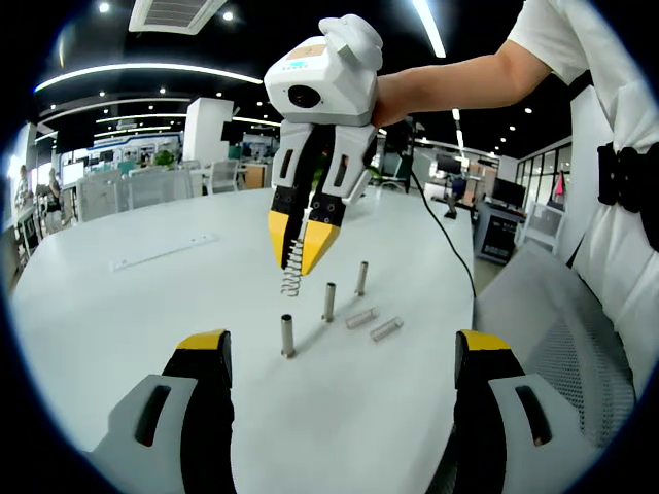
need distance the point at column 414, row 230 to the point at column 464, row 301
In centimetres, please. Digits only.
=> 44.9
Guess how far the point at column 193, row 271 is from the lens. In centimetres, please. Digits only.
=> 34.2
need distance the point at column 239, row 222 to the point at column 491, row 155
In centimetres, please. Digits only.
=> 678.3
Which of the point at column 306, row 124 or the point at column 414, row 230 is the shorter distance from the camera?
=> point at column 306, row 124
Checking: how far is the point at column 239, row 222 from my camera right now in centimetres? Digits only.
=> 62.5
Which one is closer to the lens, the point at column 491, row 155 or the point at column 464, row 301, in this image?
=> point at column 464, row 301
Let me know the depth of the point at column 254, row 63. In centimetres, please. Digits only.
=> 296.7
